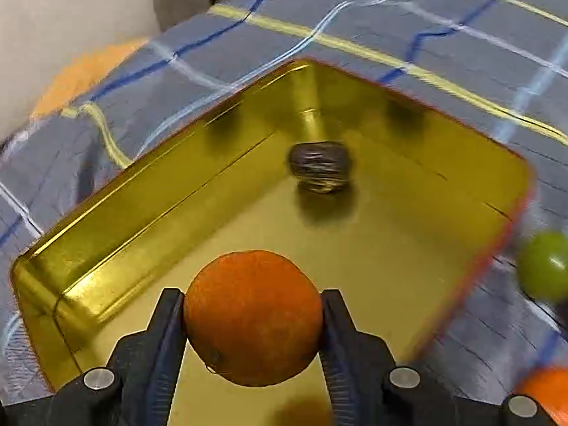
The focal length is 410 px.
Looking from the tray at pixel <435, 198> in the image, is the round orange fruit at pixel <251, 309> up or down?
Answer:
down
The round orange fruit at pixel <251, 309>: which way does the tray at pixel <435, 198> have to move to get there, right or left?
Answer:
left
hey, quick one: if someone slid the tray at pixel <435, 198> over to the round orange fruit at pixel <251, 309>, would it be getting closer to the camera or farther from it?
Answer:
closer
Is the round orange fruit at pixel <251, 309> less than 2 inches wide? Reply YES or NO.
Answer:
YES
